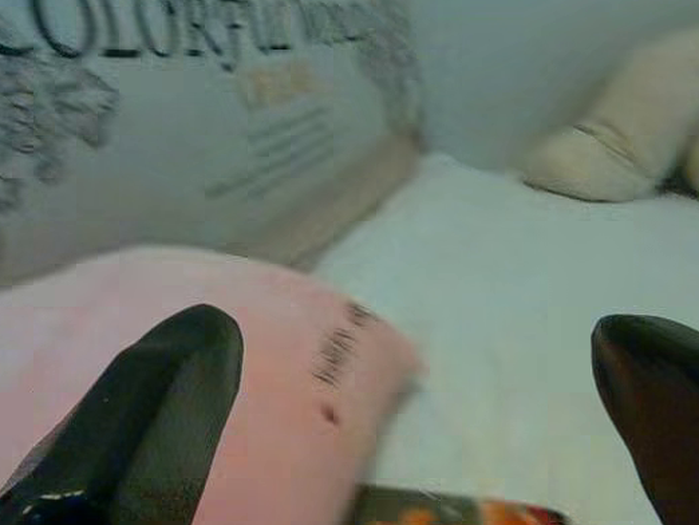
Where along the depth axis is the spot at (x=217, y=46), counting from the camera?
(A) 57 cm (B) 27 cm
A
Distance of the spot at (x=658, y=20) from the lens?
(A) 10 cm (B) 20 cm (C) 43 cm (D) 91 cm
D
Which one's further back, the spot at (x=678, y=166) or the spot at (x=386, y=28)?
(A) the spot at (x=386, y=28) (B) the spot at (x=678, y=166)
A
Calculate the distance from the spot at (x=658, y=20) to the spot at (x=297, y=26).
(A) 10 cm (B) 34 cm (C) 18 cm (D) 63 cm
D
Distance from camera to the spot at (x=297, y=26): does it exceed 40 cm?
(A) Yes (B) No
A
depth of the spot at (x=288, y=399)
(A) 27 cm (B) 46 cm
A
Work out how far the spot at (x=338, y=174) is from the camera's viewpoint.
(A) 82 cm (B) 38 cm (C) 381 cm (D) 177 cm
A
